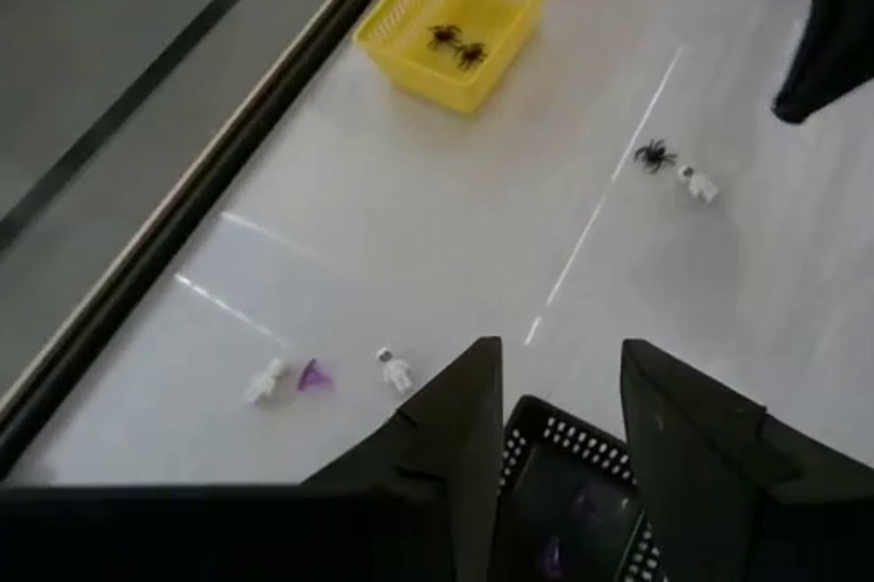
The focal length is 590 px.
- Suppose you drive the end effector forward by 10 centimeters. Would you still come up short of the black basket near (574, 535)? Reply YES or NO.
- YES
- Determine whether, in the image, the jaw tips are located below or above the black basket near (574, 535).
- Above
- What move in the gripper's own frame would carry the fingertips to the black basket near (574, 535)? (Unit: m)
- 0.029 meters right; 0.228 meters down; 0.186 meters forward
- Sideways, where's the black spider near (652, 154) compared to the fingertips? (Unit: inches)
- 4.1 inches right
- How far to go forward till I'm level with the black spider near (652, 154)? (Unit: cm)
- About 38.0 centimeters
